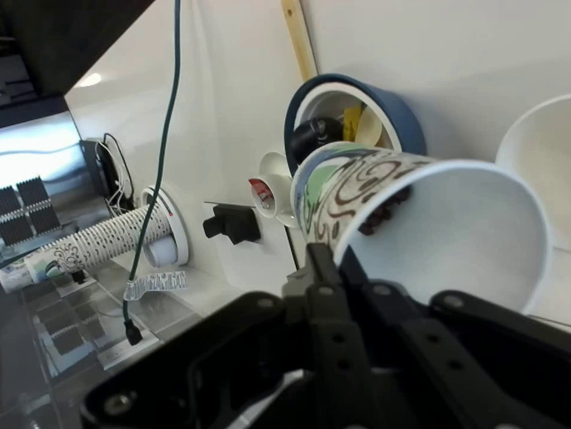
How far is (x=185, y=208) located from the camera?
108.0 cm

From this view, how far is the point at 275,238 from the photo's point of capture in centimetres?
74.7

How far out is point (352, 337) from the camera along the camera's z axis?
10.0 cm

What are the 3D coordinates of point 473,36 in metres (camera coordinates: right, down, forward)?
(0.151, -0.144, 0.368)

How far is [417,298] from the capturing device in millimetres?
212

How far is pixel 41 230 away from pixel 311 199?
1.779m

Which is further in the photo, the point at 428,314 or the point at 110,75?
the point at 110,75

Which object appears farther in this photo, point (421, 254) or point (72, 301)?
point (72, 301)

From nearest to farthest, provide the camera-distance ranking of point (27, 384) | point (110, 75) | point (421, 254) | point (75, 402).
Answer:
point (421, 254) < point (75, 402) < point (27, 384) < point (110, 75)

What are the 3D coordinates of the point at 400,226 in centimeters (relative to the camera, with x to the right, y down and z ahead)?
(5.8, 0.6, 22.6)

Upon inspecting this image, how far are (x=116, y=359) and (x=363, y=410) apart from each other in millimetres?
886

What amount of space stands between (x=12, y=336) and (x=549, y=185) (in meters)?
1.271

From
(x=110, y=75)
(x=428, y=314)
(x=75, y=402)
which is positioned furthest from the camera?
(x=110, y=75)

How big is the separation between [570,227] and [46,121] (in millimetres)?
1849

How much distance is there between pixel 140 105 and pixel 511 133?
971mm

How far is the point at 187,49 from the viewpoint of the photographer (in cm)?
76.7

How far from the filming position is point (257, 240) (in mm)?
798

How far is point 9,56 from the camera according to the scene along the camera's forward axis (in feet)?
18.682

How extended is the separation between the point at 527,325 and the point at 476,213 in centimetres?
8.7

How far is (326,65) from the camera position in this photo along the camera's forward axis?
51.1 cm

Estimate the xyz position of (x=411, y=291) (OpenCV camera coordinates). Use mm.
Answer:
(60, 37, 215)

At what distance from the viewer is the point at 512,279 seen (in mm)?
186

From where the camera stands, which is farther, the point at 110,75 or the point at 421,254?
the point at 110,75
